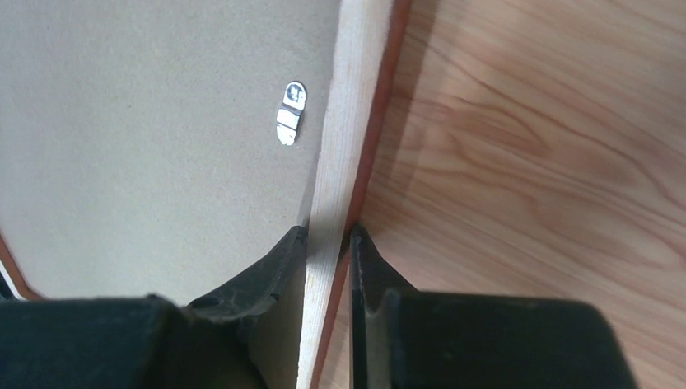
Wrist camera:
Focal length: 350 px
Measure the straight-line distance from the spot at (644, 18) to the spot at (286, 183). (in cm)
Around 12.8 cm
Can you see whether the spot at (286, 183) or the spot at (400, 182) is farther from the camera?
The spot at (286, 183)
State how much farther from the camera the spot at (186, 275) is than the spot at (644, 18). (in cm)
Around 14.1 cm
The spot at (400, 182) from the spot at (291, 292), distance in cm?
Around 5.6 cm
